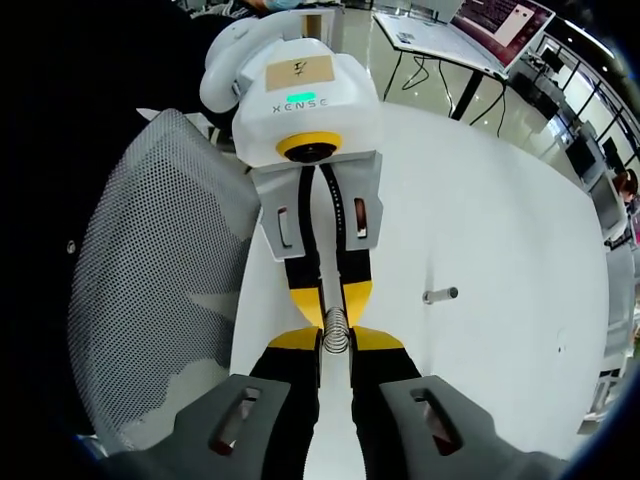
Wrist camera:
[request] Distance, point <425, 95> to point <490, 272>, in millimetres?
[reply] Looks like 957 mm.
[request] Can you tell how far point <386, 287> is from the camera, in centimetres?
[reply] 23.1 cm.
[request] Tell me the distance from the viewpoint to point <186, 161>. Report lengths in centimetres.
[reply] 16.9 cm from the camera.
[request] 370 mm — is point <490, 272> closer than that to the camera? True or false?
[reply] True
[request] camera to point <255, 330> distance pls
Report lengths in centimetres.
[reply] Somewhere near 21.4 cm.
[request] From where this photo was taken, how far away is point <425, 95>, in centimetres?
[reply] I'd estimate 78.6 cm.
